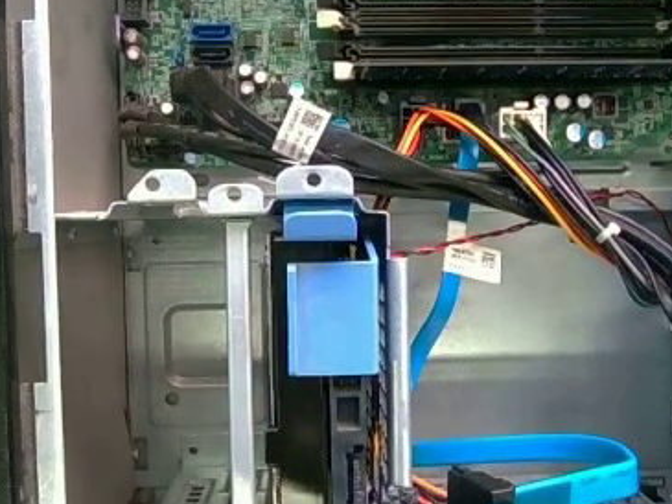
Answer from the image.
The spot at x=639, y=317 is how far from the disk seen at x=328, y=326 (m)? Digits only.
0.217
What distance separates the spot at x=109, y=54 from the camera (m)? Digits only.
0.284
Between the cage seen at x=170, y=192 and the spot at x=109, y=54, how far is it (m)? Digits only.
0.148
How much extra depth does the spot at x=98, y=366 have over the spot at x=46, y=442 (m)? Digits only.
0.115
